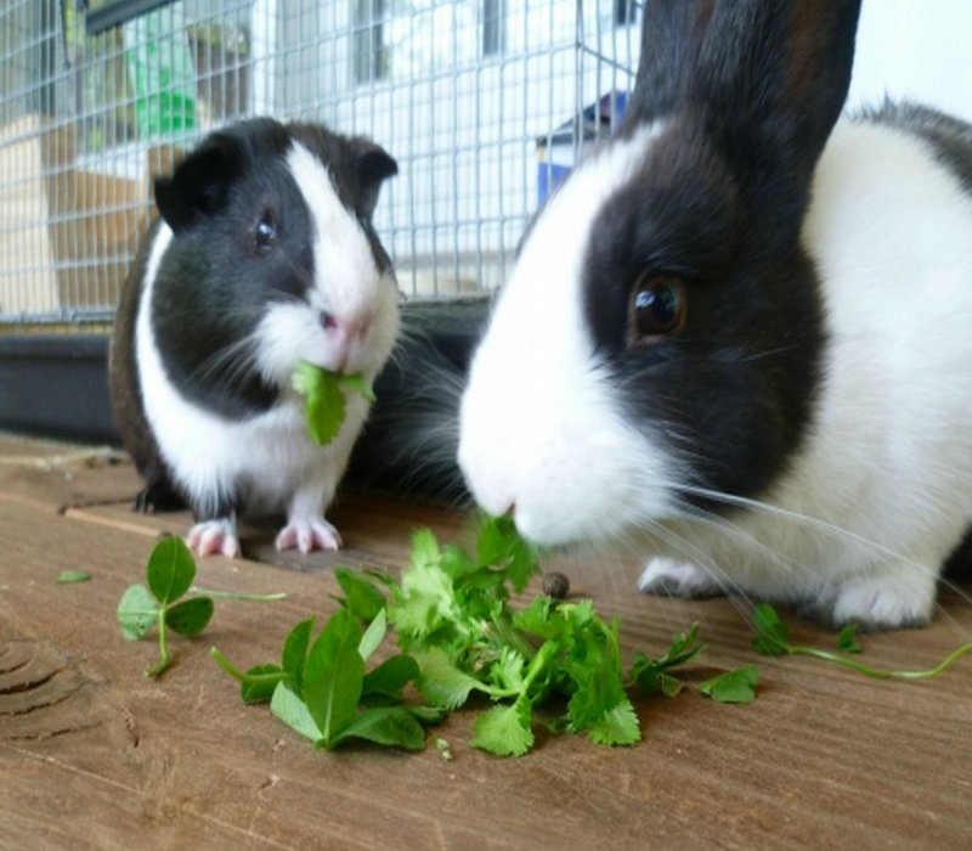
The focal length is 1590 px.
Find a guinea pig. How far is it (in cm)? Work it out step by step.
Pixel: (252, 326)
Endpoints: (208, 552), (292, 125)
Size in the image = sqrt((292 - 208)^2 + (552 - 125)^2) = 435 px
Real size: about 15.2 cm
Distance from the camera = focal length * real size / size in the image = 1590 * 15.2 / 435 = 55.6 cm
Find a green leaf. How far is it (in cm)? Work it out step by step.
Pixel: (334, 675)
Endpoints: (326, 745), (343, 609)
Size in the image = sqrt((343 - 326)^2 + (745 - 609)^2) = 137 px
Real size: about 3.0 cm
Distance from the camera = focal length * real size / size in the image = 1590 * 3.0 / 137 = 34.8 cm
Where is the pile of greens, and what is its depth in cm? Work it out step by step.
Pixel: (464, 657)
Endpoints: (213, 653), (752, 668)
Size in the image = sqrt((752 - 213)^2 + (668 - 653)^2) = 539 px
Real size: about 12.8 cm
Distance from the camera = focal length * real size / size in the image = 1590 * 12.8 / 539 = 37.8 cm
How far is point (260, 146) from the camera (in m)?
0.56
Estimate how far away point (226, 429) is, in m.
0.57
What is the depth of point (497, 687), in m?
0.38
